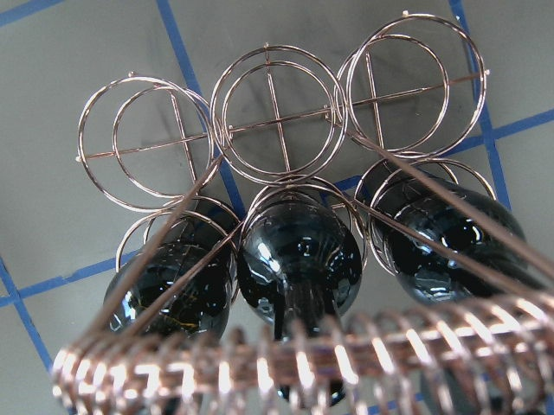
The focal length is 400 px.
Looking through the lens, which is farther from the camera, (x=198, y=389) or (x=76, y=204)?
(x=76, y=204)

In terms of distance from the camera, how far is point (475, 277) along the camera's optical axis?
0.181 meters

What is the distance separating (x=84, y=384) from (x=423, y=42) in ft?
1.161

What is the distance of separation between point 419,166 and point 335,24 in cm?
14.6

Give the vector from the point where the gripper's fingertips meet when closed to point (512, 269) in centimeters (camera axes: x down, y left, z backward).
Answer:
(-3.2, -8.9, -1.3)

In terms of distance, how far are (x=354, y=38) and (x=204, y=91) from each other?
0.457 ft

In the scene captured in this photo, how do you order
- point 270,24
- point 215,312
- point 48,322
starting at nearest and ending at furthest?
point 215,312 → point 270,24 → point 48,322

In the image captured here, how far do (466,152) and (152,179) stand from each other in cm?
29.1

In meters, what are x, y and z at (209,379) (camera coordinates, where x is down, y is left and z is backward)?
(0.045, 0.018, -0.101)

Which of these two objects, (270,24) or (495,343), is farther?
(270,24)

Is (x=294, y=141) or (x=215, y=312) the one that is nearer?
(x=215, y=312)

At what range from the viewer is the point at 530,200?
1.227ft

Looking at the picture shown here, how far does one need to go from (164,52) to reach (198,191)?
126mm

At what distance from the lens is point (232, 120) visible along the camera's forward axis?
1.189 ft

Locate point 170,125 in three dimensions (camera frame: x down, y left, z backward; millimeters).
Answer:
(-72, 101, -364)

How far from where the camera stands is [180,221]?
0.980ft

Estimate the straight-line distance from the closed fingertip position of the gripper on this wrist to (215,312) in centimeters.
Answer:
7.6

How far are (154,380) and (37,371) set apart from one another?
407 mm

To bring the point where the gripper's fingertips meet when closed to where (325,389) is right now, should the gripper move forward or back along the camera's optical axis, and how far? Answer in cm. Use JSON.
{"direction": "back", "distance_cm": 5.9}

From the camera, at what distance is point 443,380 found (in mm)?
136

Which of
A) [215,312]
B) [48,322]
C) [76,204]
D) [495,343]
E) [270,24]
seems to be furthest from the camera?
[48,322]

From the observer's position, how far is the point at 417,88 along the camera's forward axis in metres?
0.354

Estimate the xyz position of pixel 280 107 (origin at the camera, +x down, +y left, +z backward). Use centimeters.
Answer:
(-8.7, 0.1, -35.9)

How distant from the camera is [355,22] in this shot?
0.345 m

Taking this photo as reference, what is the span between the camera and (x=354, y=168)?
36.9 cm

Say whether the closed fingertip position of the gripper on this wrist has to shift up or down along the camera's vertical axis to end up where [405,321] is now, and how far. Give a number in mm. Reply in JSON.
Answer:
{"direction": "up", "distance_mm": 30}

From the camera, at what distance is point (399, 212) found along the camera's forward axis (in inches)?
9.77
